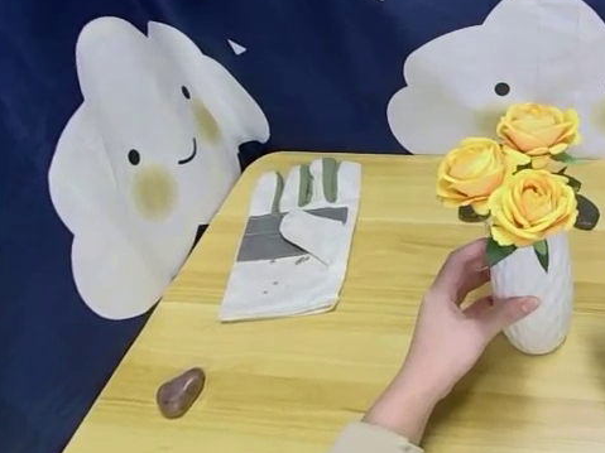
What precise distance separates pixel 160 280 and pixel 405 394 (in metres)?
0.38

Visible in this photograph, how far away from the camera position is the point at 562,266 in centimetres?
44.4

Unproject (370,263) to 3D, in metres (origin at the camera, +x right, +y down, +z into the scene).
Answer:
(0.073, 0.046, 0.672)

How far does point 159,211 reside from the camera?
73.9 cm

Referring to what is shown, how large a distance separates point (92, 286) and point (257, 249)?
16.9 cm

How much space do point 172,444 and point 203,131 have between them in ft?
1.32

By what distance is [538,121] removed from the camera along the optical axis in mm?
367

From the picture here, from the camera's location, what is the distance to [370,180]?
2.527 ft

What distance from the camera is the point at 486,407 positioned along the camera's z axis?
0.53 meters

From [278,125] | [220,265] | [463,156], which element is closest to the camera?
[463,156]

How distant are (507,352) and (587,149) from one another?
30.9cm

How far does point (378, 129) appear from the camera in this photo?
2.572ft

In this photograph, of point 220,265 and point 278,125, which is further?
point 278,125

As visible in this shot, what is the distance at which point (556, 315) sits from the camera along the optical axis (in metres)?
0.48

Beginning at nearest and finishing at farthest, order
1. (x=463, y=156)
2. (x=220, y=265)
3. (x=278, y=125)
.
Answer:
1. (x=463, y=156)
2. (x=220, y=265)
3. (x=278, y=125)

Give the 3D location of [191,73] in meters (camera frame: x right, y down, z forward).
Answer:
(-0.133, -0.215, 0.815)

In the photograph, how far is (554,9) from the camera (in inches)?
22.00

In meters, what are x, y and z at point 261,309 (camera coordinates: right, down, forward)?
(-0.039, 0.097, 0.688)

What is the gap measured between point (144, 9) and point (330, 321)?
0.44m

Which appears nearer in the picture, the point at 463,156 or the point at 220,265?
the point at 463,156

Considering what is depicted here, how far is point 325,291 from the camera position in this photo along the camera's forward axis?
2.201 ft

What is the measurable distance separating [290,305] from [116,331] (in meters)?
0.16

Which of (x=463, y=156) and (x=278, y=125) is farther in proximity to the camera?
(x=278, y=125)
